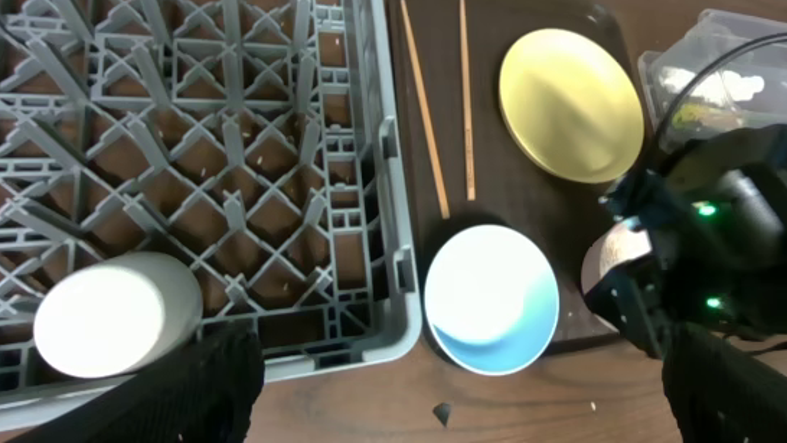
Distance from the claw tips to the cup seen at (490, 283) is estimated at 33.8 centimeters.
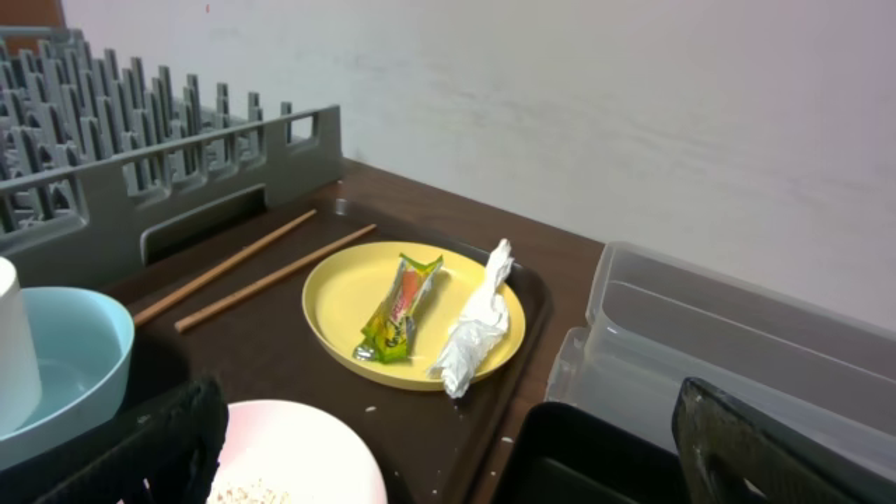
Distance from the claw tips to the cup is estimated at 24.9 centimeters.
